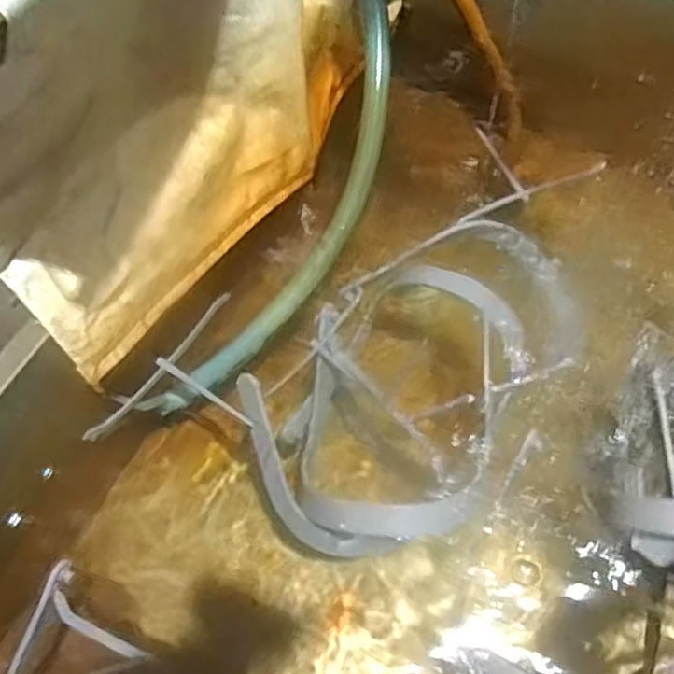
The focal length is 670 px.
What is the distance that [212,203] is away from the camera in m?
0.562

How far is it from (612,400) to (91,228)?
42.4cm

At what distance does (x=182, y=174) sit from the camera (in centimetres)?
53.4

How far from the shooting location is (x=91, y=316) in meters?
0.483

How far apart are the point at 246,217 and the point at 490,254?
22.3 centimetres

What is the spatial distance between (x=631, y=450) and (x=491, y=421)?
112mm

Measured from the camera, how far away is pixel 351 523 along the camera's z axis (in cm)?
50.6

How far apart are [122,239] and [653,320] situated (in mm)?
439

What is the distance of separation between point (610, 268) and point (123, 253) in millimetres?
416

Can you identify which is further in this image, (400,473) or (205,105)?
(400,473)

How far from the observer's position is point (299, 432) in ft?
1.952

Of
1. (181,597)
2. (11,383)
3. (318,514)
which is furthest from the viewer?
(181,597)

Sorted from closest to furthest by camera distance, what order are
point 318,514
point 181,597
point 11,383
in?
1. point 11,383
2. point 318,514
3. point 181,597

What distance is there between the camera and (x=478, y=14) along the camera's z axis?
28.31 inches

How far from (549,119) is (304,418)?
42.5cm

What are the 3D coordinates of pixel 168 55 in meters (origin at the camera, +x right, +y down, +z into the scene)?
(-0.121, -0.201, 0.505)

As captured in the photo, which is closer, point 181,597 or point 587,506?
point 587,506

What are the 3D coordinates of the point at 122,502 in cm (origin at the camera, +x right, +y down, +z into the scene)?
(-19.8, 15.4, 61.8)

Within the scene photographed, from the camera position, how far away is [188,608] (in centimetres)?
58.4

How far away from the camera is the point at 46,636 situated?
1.826ft

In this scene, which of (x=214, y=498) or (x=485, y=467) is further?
(x=214, y=498)

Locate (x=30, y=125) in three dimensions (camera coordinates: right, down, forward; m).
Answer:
(-0.169, -0.116, 0.389)

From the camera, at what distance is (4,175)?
398 mm
